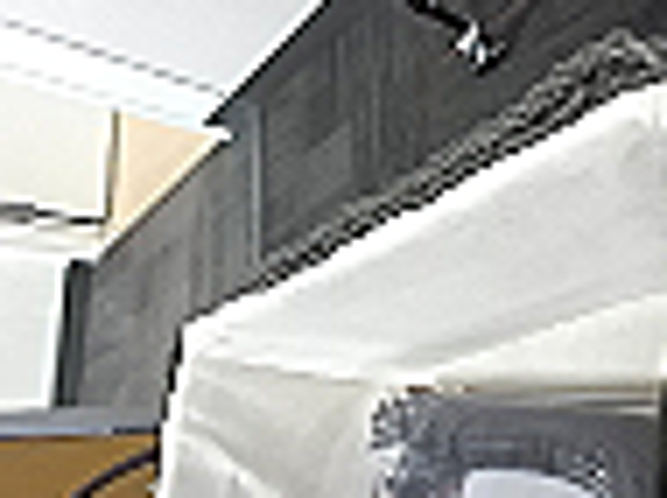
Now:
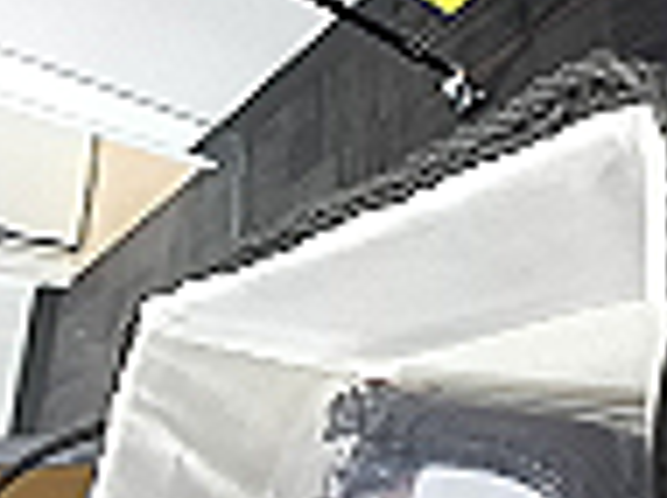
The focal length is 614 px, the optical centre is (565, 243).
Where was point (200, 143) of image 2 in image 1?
[214, 114]
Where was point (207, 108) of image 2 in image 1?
[223, 78]
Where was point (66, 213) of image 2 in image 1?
[93, 190]
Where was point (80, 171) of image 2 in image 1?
[101, 147]
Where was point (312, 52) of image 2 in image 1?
[326, 11]
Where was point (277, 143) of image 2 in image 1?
[292, 110]
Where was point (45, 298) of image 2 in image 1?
[79, 271]
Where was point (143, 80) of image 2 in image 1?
[159, 51]
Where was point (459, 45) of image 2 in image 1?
out of view
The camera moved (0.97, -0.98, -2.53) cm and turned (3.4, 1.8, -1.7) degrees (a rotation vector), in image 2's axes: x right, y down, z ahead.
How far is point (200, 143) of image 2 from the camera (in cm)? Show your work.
In image 1: (214, 114)
Lens distortion: small
Without the rotation = (214, 114) rotated by (-3.4, -1.8, 1.7) degrees = (196, 139)
Shift in x = 196 - 200 = -4 px, too small to triangulate
Estimated depth ≈ 196.7 cm
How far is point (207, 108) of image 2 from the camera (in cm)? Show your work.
In image 1: (223, 78)
Lens distortion: small
Without the rotation = (223, 78) rotated by (-3.4, -1.8, 1.7) degrees = (207, 104)
Shift in y = 104 - 108 = -4 px, too small to triangulate
Estimated depth ≈ 182.1 cm
